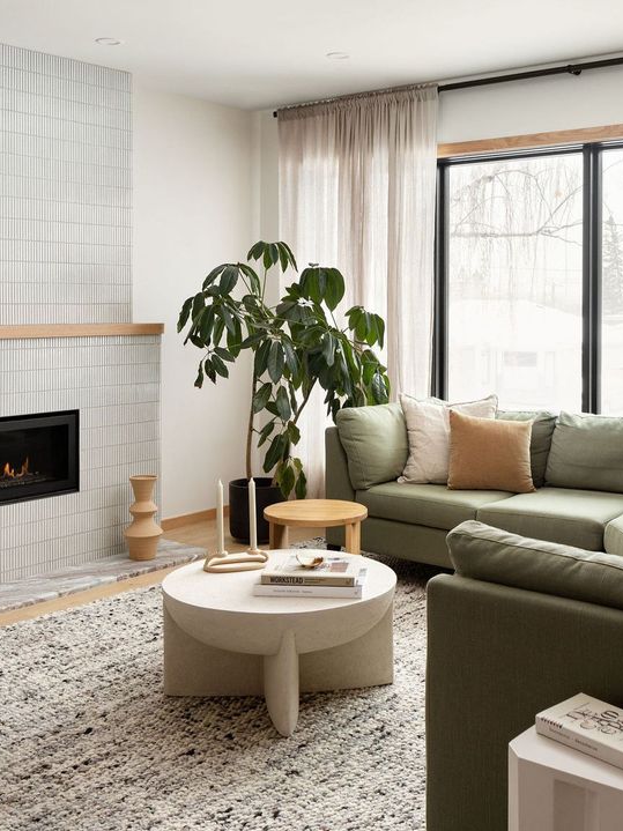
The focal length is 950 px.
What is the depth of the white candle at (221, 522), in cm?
342.3
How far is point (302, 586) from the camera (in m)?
3.090
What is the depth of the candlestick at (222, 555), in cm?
339.6
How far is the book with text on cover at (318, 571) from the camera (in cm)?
311.7
